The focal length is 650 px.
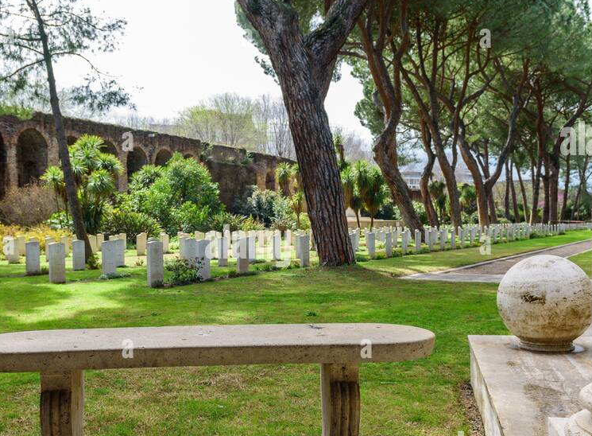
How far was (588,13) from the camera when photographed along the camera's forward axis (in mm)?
27790

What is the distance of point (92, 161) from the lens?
18.3 m

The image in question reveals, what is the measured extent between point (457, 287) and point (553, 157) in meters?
26.6

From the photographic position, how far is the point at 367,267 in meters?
11.8

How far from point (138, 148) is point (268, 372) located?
85.7 ft

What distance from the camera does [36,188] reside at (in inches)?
808

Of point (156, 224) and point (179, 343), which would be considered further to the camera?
point (156, 224)

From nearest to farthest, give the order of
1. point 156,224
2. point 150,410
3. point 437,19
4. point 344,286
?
point 150,410
point 344,286
point 156,224
point 437,19

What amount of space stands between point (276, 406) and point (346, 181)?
81.0ft

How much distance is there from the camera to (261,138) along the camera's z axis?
57479mm

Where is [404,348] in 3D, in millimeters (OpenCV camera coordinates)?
(397, 484, 2386)

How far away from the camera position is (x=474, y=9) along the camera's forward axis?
2110 cm

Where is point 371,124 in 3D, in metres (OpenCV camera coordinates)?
(3.29, -4.07, 29.61)

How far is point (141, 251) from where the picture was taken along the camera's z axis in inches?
584

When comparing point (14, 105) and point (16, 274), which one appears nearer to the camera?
point (16, 274)

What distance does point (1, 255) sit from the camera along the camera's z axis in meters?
15.0

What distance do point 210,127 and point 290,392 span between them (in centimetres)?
5036

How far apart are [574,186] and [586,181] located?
61.3 feet

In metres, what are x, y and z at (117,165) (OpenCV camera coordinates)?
(-5.40, -1.56, 19.42)

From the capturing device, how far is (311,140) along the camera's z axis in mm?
10799

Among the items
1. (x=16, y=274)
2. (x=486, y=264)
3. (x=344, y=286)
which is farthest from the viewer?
(x=486, y=264)

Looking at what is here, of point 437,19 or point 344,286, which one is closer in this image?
point 344,286

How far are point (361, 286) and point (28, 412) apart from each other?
6.15 metres
